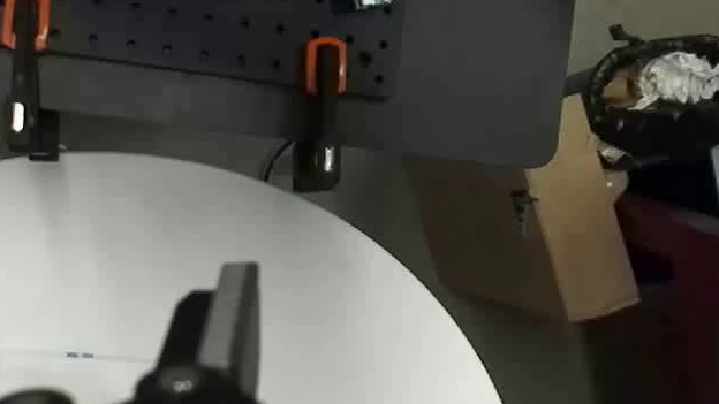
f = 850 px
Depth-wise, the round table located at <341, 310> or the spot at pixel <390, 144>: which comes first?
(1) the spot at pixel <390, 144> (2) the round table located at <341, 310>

1

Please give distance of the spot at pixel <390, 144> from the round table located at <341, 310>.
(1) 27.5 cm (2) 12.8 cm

1

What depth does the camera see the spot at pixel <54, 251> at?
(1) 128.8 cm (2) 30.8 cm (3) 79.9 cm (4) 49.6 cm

3

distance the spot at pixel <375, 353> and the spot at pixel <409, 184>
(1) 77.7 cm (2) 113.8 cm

1

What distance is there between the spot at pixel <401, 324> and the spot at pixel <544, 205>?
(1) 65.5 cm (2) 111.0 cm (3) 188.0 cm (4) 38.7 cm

4

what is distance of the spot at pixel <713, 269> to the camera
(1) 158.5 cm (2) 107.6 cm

2

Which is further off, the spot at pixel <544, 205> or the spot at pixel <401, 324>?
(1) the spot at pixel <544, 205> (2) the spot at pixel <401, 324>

1

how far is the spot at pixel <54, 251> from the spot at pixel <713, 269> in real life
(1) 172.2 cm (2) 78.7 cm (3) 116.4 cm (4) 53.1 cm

2

